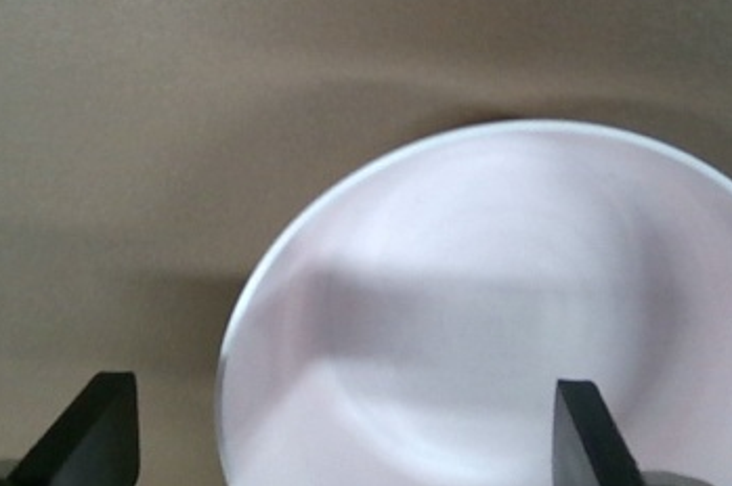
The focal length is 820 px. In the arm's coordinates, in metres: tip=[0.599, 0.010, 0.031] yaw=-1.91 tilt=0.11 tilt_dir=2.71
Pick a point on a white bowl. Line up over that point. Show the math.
White bowl: at (496, 260)
Spot straight below the gripper: (353, 375)
Error right in the image: about 0.033 m
Error up in the image: about 0.027 m
Image right, in the arm's axes = (cos(yaw), sin(yaw)) = (cos(-1.91), sin(-1.91)) = (-0.333, -0.943)
Image up, in the arm's axes = (-sin(yaw), cos(yaw)) = (0.943, -0.333)
Move = error right * image right + error up * image up = 0.033 * (-0.333, -0.943) + 0.027 * (0.943, -0.333) = (0.014, -0.040) m
Target = tip + move = (0.599, 0.010) + (0.014, -0.040) = (0.613, -0.030) m
Distance to move = sqrt(0.014^2 + (-0.040)^2) = 0.042 m
Lined up before the move (within 0.02 m)? 0.042 >= 0.02, so no
